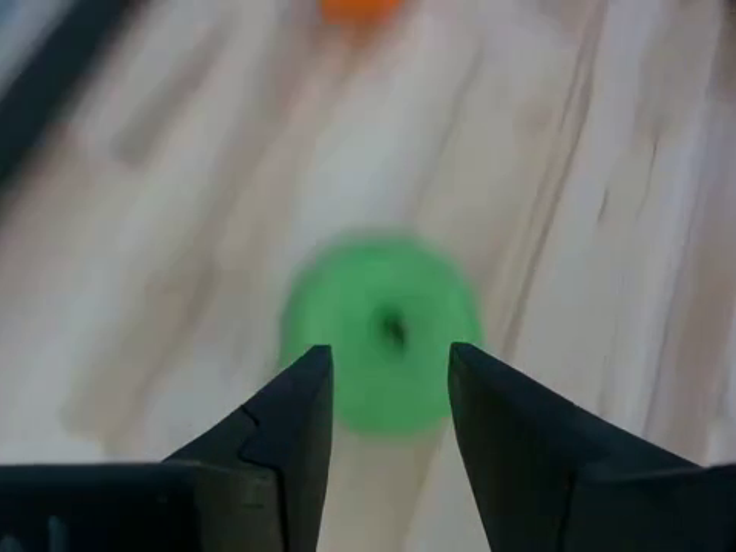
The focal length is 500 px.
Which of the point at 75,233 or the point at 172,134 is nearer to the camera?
the point at 75,233

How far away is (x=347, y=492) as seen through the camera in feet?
0.72

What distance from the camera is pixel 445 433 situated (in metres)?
0.23

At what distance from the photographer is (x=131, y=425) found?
20.9cm

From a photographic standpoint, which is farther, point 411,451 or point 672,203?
point 672,203

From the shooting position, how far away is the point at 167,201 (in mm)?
238

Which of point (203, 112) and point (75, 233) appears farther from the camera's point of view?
point (203, 112)

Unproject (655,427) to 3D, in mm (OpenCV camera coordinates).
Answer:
(144, 76, 254)

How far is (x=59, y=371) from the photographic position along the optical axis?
20.9cm

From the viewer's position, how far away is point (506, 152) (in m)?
0.28

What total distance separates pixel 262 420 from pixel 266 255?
0.18 m

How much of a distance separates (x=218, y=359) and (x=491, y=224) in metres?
0.15

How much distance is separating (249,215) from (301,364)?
16.4 centimetres

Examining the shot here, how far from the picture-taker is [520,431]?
0.07 meters

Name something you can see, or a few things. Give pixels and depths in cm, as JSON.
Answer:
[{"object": "apple", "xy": [377, 331], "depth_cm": 17.2}]

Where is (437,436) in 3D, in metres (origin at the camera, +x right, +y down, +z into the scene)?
(0.032, 0.075, 0.233)

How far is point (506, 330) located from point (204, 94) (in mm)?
198

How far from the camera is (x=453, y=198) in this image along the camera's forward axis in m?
0.27
